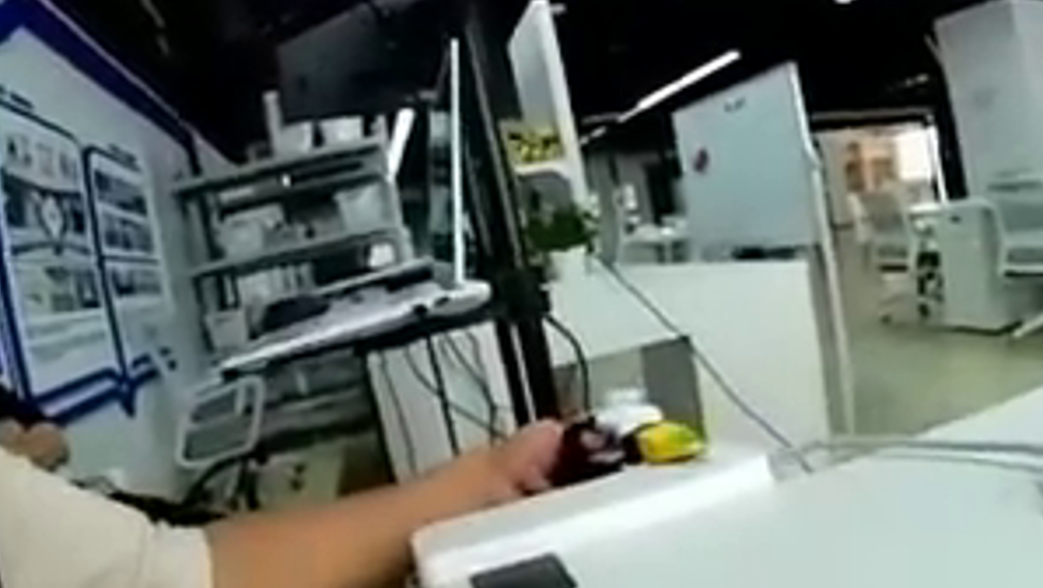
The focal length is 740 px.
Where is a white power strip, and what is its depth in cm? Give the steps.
Location: (551, 523)
Edge pixels: (418, 565), (767, 460)
Apparent size = √((767 - 418)² + (565 - 460)²) = 364 px
Actual size ≈ 22.0 cm
Distance from the camera = focal length × actual size / apparent size = 740 × 22.0 / 364 = 44.7 cm
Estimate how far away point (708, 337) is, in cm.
192.2
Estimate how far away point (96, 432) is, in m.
2.442
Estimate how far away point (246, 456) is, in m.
2.434
